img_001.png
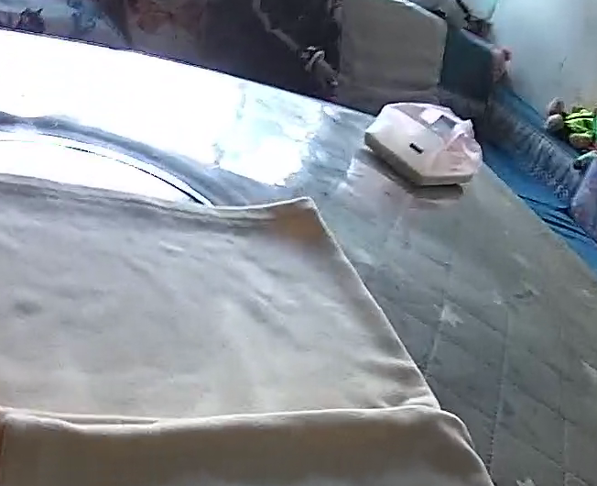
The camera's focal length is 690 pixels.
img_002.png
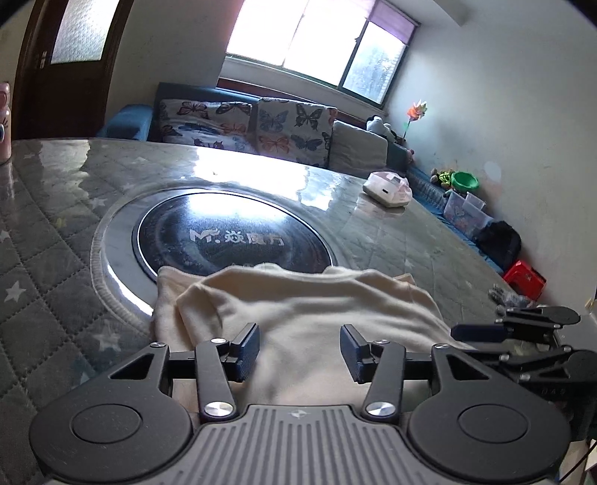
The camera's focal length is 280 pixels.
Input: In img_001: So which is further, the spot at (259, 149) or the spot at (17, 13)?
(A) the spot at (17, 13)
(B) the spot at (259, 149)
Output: (A)
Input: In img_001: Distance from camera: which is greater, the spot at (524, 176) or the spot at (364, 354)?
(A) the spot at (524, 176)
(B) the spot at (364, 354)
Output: (A)
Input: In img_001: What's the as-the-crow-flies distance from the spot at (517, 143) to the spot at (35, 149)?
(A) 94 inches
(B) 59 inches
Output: (A)
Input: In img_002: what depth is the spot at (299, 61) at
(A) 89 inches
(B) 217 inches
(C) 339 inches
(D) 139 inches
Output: (A)
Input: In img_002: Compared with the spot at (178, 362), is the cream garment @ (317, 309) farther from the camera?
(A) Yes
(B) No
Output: (A)
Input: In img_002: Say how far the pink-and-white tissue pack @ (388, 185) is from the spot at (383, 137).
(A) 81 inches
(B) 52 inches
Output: (A)
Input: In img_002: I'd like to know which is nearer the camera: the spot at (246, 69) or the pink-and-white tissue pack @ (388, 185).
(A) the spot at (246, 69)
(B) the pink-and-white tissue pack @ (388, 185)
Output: (B)
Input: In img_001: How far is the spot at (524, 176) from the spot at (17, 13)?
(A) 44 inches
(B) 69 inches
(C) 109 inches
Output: (B)
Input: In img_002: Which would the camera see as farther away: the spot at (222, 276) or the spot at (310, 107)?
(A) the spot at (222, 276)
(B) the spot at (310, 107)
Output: (B)
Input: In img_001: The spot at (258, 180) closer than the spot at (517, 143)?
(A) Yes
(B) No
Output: (A)
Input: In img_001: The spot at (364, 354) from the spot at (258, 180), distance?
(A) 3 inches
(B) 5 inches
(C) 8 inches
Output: (C)
